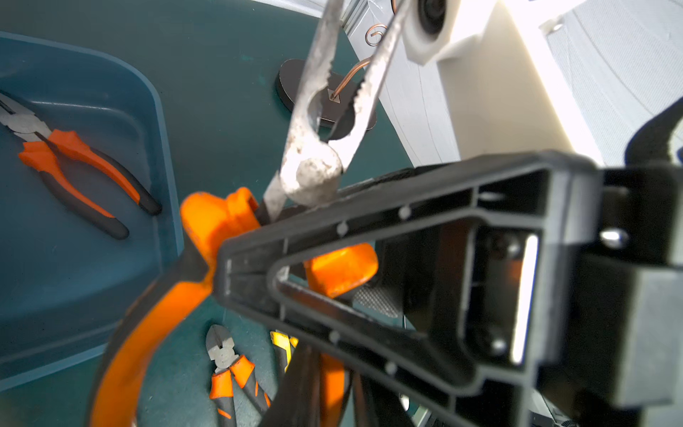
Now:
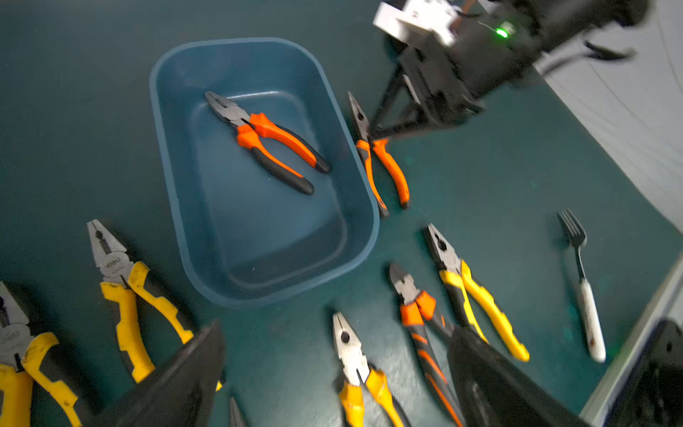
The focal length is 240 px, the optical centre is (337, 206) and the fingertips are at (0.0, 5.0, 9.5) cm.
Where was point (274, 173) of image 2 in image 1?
[71, 206]
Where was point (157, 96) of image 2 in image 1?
out of view
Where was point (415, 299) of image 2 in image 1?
[229, 366]
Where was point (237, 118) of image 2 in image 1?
[28, 131]
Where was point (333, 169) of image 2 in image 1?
[162, 212]
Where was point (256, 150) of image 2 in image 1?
[47, 175]
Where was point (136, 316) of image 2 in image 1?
out of view
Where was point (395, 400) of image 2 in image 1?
out of view
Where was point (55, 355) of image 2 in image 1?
out of view
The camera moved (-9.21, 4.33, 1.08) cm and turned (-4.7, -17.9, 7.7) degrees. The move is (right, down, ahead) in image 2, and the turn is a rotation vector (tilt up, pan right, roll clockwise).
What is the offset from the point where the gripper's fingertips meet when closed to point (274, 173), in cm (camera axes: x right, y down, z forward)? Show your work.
Same point in image 1: (71, 206)
Lens distortion: small
Without the rotation = (71, 206) rotated by (4.7, 17.9, -7.7) degrees = (199, 212)
Disparity in x = 199 − 274 = -75 px
Pixels from centre = 199 − 337 = -138 px
Depth = (focal length × move right − pixels from centre × move ahead) ÷ disparity = (240 × (-9.21) − (-138) × 1.08) ÷ (-75) = (-2210.4 − (-149.04)) ÷ (-75) = -2061.36 ÷ (-75) = 27.5 cm
Right of the camera ≈ -7.2 cm
Down from the camera ≈ -3.6 cm
From the fingertips = (right, down, depth) − fingertips = (-7.2, -3.6, 27.5) − (0.0, 5.0, 9.5) = (-7.2, -8.6, 18.0) cm
Would closing now pinch that exact spot? no
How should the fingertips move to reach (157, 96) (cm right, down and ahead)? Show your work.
Same point in image 1: out of view, so can't triangulate
Estimated depth ≈ 21.5 cm
Right of the camera ≈ -16.2 cm
Down from the camera ≈ -9.3 cm
From the fingertips = (right, down, depth) − fingertips = (-16.2, -9.3, 21.5) − (0.0, 5.0, 9.5) = (-16.2, -14.3, 12.0) cm
Would closing now pinch that exact spot? no
